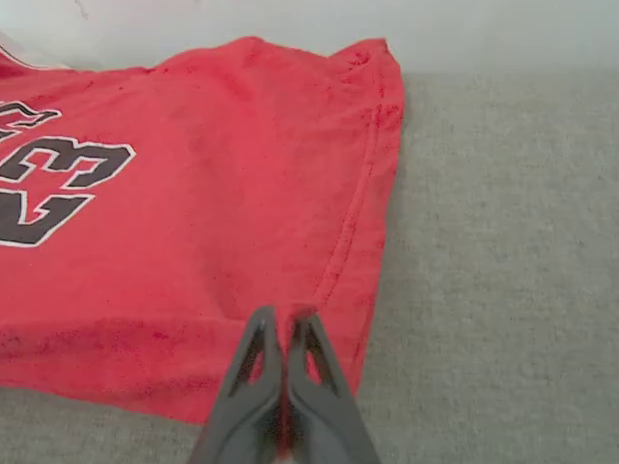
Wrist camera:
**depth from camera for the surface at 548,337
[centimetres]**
around 18.8 cm

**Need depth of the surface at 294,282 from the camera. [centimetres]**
around 19.6 cm

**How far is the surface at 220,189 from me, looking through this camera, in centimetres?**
around 24.1 cm

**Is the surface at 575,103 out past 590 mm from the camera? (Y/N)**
N

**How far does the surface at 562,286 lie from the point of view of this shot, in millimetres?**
around 203 mm

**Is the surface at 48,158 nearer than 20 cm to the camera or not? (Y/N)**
N

